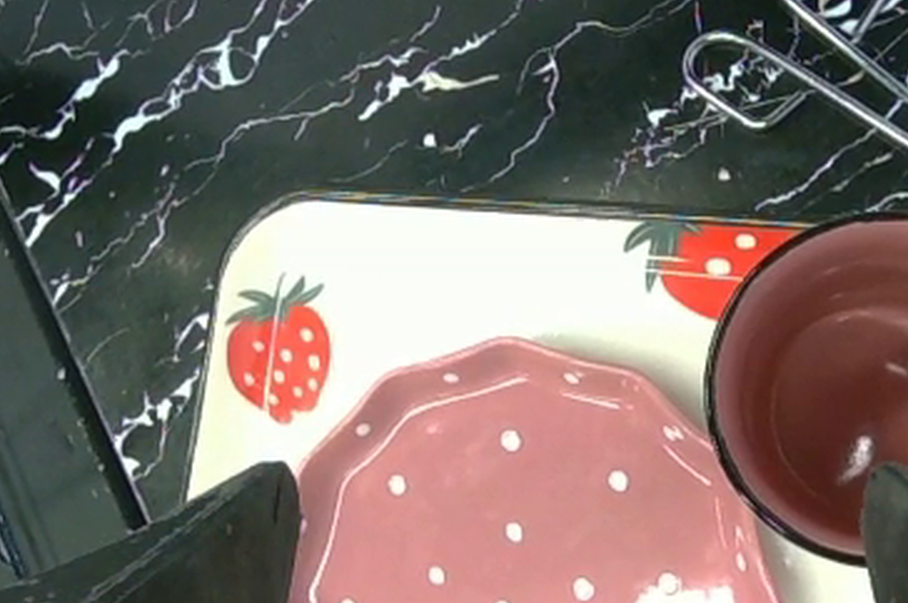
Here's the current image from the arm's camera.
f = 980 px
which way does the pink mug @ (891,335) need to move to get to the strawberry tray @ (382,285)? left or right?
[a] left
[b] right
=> [a]
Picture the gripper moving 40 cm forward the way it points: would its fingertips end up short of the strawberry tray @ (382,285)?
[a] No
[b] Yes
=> [a]
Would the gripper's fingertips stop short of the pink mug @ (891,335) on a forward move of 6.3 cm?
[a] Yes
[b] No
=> [a]
